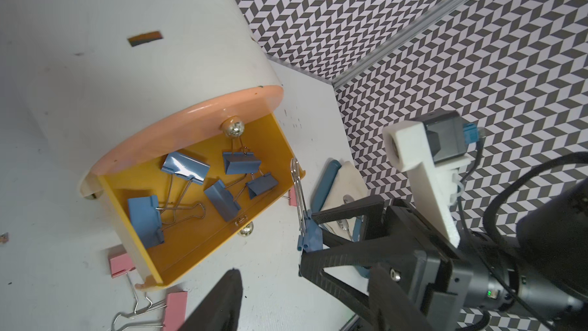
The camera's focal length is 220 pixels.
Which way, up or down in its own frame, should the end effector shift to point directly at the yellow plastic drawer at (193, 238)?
down
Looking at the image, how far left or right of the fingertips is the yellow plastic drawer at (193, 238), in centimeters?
left 12.8 cm
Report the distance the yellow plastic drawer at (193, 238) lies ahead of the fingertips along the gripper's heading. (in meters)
0.134 m
